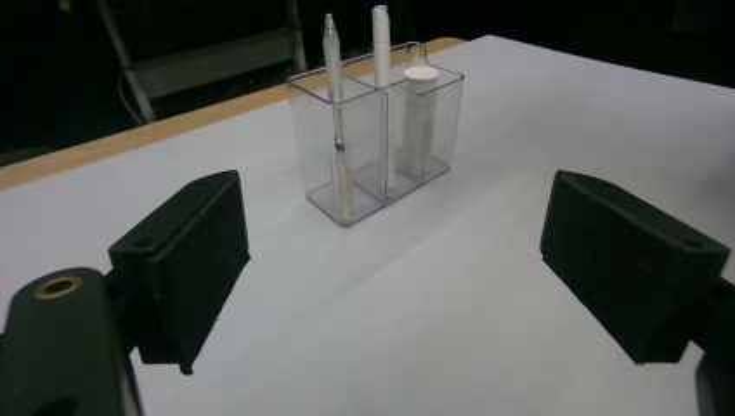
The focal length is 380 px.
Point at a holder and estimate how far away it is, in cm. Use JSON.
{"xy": [361, 174], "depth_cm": 27.1}
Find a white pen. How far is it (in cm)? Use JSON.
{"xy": [382, 21], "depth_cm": 27.9}
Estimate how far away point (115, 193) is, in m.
0.339
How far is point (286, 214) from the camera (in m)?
0.308
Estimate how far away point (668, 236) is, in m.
0.070
